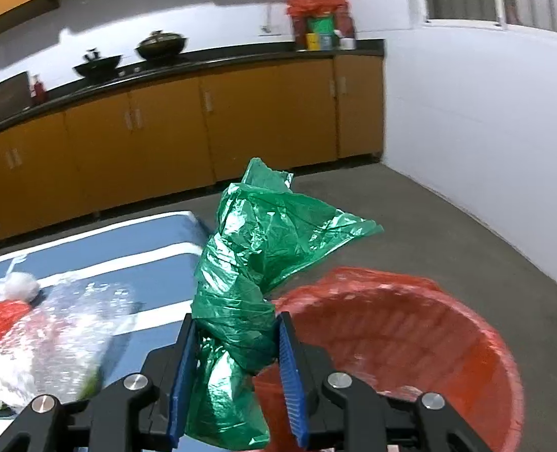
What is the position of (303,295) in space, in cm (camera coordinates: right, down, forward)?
(2.7, 7.3, 32.5)

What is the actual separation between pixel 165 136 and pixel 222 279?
63.56 inches

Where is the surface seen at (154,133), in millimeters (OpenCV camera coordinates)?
(-635, -496, 1506)

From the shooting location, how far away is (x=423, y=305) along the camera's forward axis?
319mm

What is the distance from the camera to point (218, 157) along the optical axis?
1689 millimetres

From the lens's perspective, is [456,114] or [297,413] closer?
[297,413]

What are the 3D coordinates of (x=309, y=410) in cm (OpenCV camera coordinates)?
(0.9, 4.5, 6.8)

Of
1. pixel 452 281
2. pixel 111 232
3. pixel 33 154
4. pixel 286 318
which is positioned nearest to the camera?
pixel 286 318

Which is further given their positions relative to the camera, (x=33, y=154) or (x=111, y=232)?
(x=33, y=154)

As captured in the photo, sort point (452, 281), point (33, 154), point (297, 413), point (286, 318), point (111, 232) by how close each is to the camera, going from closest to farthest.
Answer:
point (297, 413), point (286, 318), point (111, 232), point (452, 281), point (33, 154)

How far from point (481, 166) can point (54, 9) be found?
267.0 centimetres

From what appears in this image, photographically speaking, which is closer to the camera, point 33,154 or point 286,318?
point 286,318

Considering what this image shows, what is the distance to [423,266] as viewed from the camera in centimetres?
111.1

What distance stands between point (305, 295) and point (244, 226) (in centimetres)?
22.2

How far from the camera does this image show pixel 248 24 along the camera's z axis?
1841 millimetres

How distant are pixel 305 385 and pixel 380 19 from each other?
2113 mm

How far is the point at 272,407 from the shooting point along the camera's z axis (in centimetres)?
25.6

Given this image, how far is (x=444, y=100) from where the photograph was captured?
1375mm

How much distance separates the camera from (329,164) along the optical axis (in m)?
2.07

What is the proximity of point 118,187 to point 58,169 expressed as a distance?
37.4cm

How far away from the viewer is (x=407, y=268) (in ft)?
3.65

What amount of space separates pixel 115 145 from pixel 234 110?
66.2cm

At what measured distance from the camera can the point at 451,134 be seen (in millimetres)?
1407
